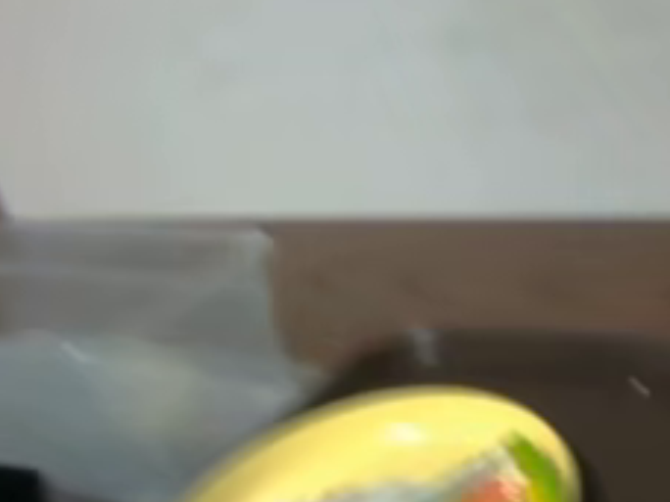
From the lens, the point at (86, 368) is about 450 millimeters away.
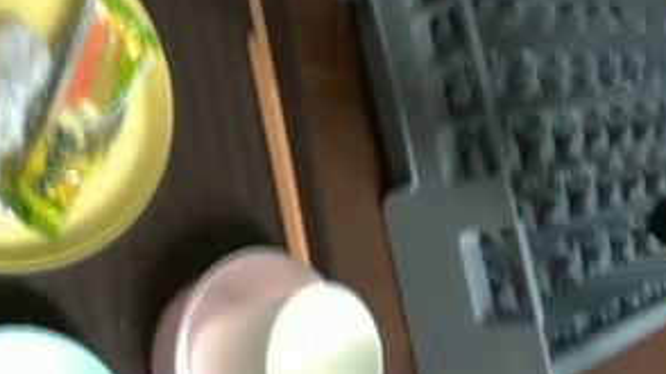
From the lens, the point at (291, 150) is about 481 millimeters away.
